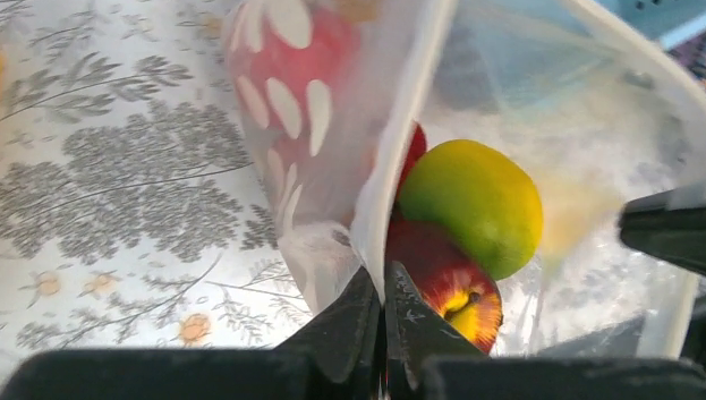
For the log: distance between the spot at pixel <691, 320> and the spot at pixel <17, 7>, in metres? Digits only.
0.636

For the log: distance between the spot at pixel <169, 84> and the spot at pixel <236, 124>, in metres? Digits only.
0.048

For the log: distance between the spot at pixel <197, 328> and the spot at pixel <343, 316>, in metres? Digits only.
0.281

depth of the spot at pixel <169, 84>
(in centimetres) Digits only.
32.4

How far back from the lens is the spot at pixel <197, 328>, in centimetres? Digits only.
34.7

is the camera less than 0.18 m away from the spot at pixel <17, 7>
Nope.

